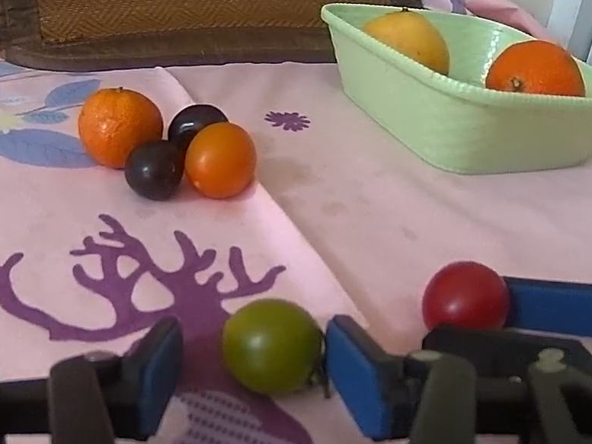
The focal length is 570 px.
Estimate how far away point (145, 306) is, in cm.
18.2
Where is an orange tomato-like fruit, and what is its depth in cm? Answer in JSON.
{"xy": [525, 67], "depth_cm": 28.4}
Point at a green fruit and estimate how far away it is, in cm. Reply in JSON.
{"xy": [271, 339], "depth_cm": 14.2}
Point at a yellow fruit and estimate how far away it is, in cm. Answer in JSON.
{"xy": [407, 33], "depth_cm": 31.9}
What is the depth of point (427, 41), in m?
0.320
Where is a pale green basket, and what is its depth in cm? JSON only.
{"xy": [470, 129], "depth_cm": 26.2}
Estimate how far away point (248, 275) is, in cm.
20.2
